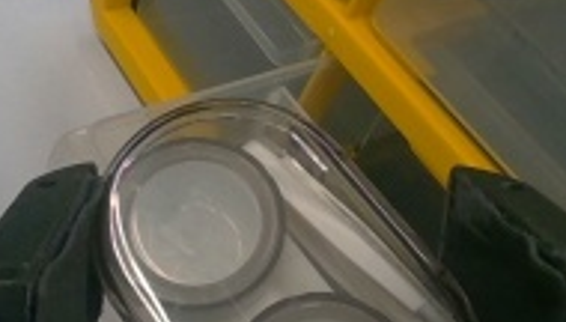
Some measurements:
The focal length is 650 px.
> Work out how far point x=168, y=287 is from the camera's viewpoint. Say it as you would aloud.
Eight centimetres
> Work out how far point x=335, y=225 is from the camera's viewpoint. Say it as you would aloud.
Nine centimetres
> Work out how far point x=201, y=129 is from the camera's viewpoint. Say it as you would aloud.
Nine centimetres
> Work out how far point x=129, y=93 is from the camera's viewpoint. Say it as you would aloud.
Thirty-two centimetres
> Work out how far point x=19, y=46 is from the camera's viewpoint. Say it as you would aloud.
Thirty-one centimetres
